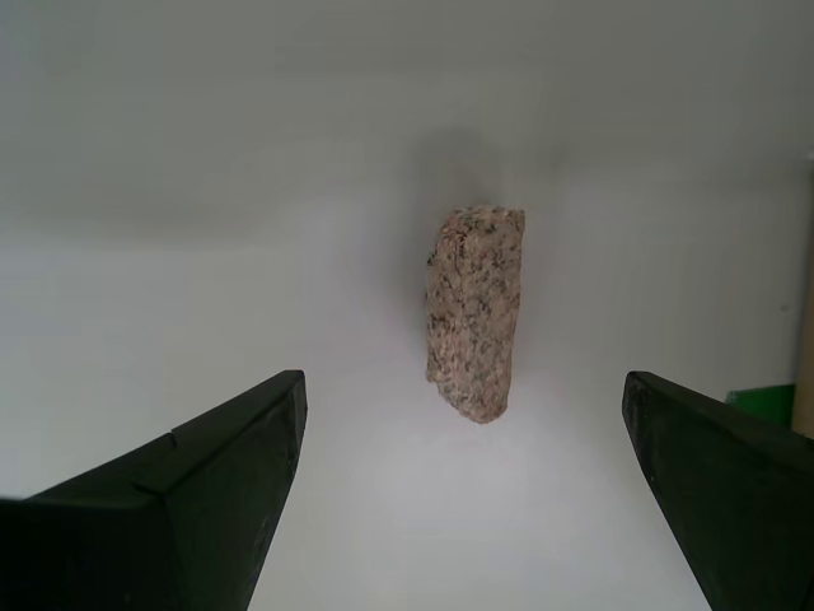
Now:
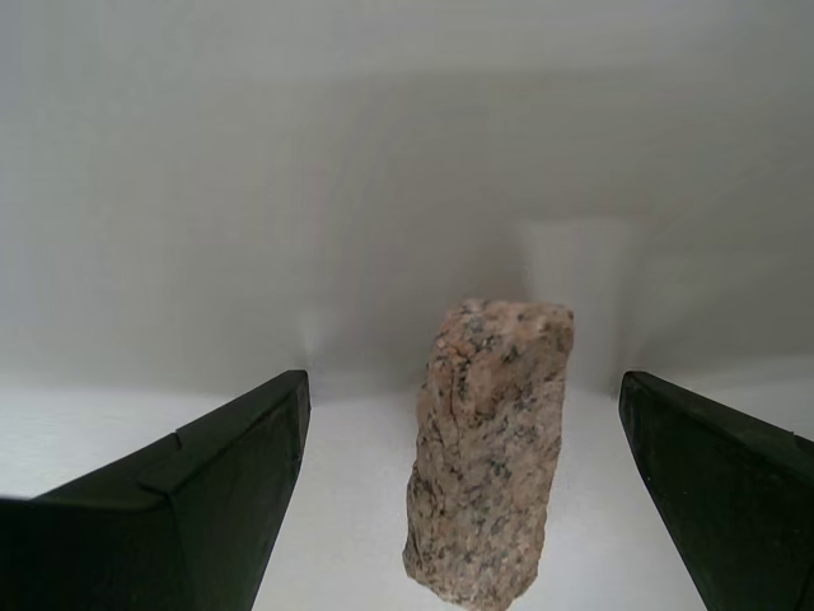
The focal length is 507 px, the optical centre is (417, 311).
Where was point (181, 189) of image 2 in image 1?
[258, 144]
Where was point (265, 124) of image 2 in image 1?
[318, 101]
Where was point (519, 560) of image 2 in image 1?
[496, 383]
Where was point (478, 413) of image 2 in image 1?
[473, 264]
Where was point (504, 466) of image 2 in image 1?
[487, 305]
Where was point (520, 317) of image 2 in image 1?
[494, 211]
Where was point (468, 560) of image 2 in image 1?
[467, 369]
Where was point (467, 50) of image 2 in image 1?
[449, 55]
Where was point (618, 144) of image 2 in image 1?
[545, 116]
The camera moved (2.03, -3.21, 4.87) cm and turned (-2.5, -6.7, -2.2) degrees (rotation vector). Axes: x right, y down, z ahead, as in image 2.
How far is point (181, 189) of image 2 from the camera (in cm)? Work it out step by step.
Match in image 1: (258, 144)
Lens distortion: small
Corrected for the turn = (258, 144) rotated by (2.5, 6.7, 2.2) degrees = (326, 119)
Parallax in x = 326 - 181 = 145 px
Pixels from centre = 326 - 417 = -91 px
Depth = (focal length × move right - pixels from centre × move ahead) / parallax = (507 × 2.03 - (-91) × 4.87) / 145 = (1029.21 - (-443.17)) / 145 = 1472.38 / 145 = 10.2 cm
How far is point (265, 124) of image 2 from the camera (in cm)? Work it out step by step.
Match in image 1: (318, 101)
Lens distortion: small
Corrected for the turn = (318, 101) rotated by (2.5, 6.7, 2.2) degrees = (386, 75)
Parallax in x = 386 - 265 = 121 px
Pixels from centre = 386 - 417 = -31 px
Depth = (focal length × move right - pixels from centre × move ahead) / parallax = (507 × 2.03 - (-31) × 4.87) / 121 = (1029.21 - (-150.97)) / 121 = 1180.18 / 121 = 9.8 cm
